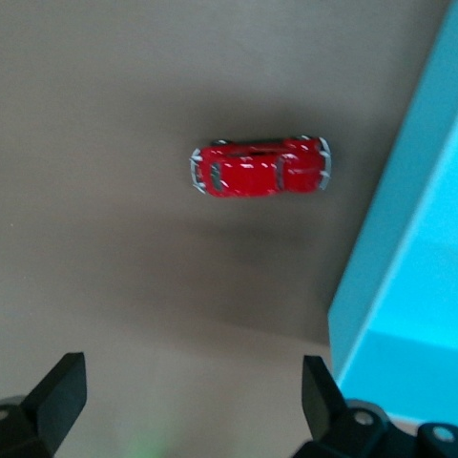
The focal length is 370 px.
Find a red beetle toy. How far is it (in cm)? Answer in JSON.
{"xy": [259, 167], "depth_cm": 30.1}
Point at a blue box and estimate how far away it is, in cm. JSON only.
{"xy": [448, 239], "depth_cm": 34.2}
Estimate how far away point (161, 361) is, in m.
0.44
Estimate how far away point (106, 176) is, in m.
0.35
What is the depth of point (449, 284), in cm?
36.2
